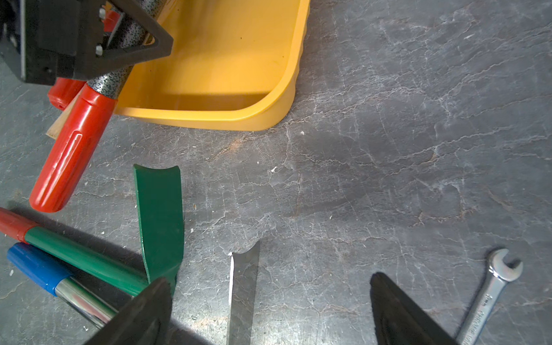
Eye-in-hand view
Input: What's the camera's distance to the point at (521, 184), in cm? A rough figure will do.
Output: 19 cm or so.
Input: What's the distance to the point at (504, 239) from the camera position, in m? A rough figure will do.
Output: It's roughly 0.18 m from the lens.
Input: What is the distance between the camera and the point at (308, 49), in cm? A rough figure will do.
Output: It's about 26 cm away.
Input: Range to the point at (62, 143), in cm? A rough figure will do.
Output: 18 cm from the camera.
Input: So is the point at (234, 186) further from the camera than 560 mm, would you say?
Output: No
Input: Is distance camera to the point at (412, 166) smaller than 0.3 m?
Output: Yes
